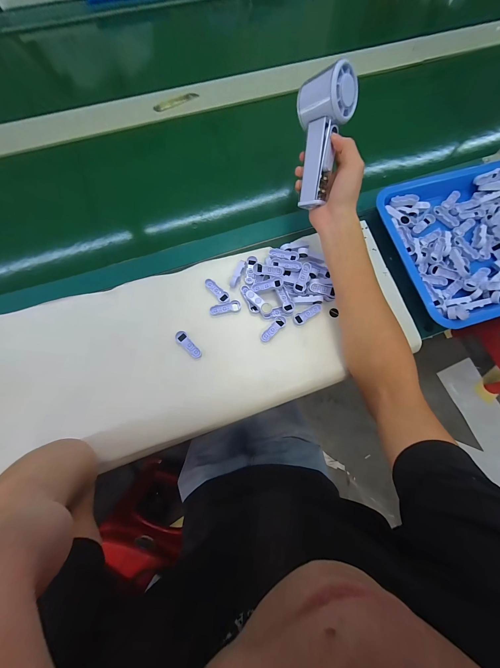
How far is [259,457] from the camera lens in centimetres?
48.9

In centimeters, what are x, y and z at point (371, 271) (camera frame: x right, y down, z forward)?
(16.3, -8.3, 31.1)

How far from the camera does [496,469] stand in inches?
39.18

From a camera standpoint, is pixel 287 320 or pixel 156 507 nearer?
pixel 287 320

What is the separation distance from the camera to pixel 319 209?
0.332 meters

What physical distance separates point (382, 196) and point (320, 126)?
16.6 centimetres

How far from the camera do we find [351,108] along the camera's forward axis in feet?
0.976

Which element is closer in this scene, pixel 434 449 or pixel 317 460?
pixel 434 449

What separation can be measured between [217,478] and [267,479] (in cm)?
10.8

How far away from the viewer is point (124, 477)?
850 mm

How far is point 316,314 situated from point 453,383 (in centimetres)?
110.9

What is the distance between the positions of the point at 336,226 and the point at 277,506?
0.461 metres

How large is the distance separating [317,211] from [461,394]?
3.977 feet

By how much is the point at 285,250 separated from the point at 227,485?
456 mm

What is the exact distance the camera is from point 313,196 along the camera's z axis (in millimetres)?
328

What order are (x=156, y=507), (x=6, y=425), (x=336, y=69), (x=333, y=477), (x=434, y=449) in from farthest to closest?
(x=333, y=477), (x=156, y=507), (x=6, y=425), (x=336, y=69), (x=434, y=449)

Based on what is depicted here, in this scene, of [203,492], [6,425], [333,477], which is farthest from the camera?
[333,477]

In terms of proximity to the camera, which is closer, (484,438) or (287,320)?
(287,320)

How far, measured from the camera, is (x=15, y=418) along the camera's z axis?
0.328m

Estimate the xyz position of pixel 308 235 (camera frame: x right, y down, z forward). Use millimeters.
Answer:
(100, -167, 395)

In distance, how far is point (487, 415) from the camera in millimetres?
1044

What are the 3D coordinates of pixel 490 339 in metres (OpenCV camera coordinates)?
(1.092, 0.023, 1.051)

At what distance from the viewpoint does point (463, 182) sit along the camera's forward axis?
1.381 feet
